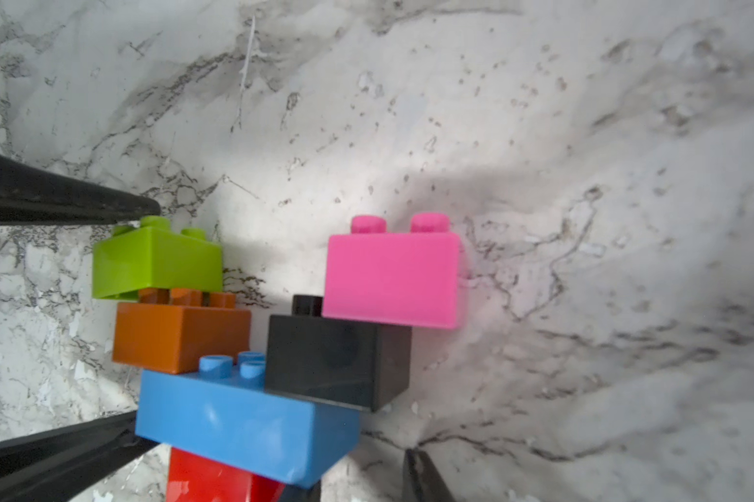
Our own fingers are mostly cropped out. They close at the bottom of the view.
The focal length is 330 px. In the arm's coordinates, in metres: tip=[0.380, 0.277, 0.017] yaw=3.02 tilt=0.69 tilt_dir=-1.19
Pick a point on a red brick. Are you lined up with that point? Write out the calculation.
Red brick: pixel (214, 499)
Spot straight below the gripper: (368, 463)
Gap right in the picture ≈ -0.038 m
Gap up in the picture ≈ -0.007 m
Picture right, in the arm's axes = (cos(yaw), sin(yaw)) = (cos(3.02), sin(3.02)) = (-0.993, 0.121)
Picture up, in the arm's axes = (-sin(yaw), cos(yaw)) = (-0.121, -0.993)
Move = gap right × picture right + gap up × picture up = -0.038 × (-0.993, 0.121) + (-0.007) × (-0.121, -0.993) = (0.039, 0.002) m
Target = tip + move = (0.380, 0.277) + (0.039, 0.002) = (0.419, 0.279) m
Length of the move = √(0.039² + 0.002²) = 0.039 m
Lined up (within 0.02 m)? 0.039 ≥ 0.02, so no
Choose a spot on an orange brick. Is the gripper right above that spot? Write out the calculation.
Orange brick: pixel (174, 333)
Spot straight below the gripper: (368, 463)
Gap right in the picture ≈ -0.052 m
Gap up in the picture ≈ 0.038 m
Picture right, in the arm's axes = (cos(yaw), sin(yaw)) = (cos(3.02), sin(3.02)) = (-0.993, 0.121)
Picture up, in the arm's axes = (-sin(yaw), cos(yaw)) = (-0.121, -0.993)
Move = gap right × picture right + gap up × picture up = -0.052 × (-0.993, 0.121) + 0.038 × (-0.121, -0.993) = (0.047, -0.044) m
Target = tip + move = (0.380, 0.277) + (0.047, -0.044) = (0.427, 0.233) m
Length of the move = √(0.047² + (-0.044)²) = 0.064 m
Lined up (within 0.02 m)? 0.064 ≥ 0.02, so no
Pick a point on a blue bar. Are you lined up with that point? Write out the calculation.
Blue bar: pixel (239, 428)
Spot straight below the gripper: (368, 463)
Gap right in the picture ≈ -0.024 m
Gap up in the picture ≈ 0.014 m
Picture right, in the arm's axes = (cos(yaw), sin(yaw)) = (cos(3.02), sin(3.02)) = (-0.993, 0.121)
Picture up, in the arm's axes = (-sin(yaw), cos(yaw)) = (-0.121, -0.993)
Move = gap right × picture right + gap up × picture up = -0.024 × (-0.993, 0.121) + 0.014 × (-0.121, -0.993) = (0.022, -0.017) m
Target = tip + move = (0.380, 0.277) + (0.022, -0.017) = (0.402, 0.260) m
Length of the move = √(0.022² + (-0.017)²) = 0.028 m
Lined up (within 0.02 m)? 0.028 ≥ 0.02, so no
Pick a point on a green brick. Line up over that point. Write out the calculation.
Green brick: pixel (153, 262)
Spot straight below the gripper: (368, 463)
Gap right in the picture ≈ -0.064 m
Gap up in the picture ≈ 0.059 m
Picture right, in the arm's axes = (cos(yaw), sin(yaw)) = (cos(3.02), sin(3.02)) = (-0.993, 0.121)
Picture up, in the arm's axes = (-sin(yaw), cos(yaw)) = (-0.121, -0.993)
Move = gap right × picture right + gap up × picture up = -0.064 × (-0.993, 0.121) + 0.059 × (-0.121, -0.993) = (0.056, -0.066) m
Target = tip + move = (0.380, 0.277) + (0.056, -0.066) = (0.436, 0.211) m
Length of the move = √(0.056² + (-0.066)²) = 0.087 m
Lined up before the move (within 0.02 m)? 0.087 ≥ 0.02, so no
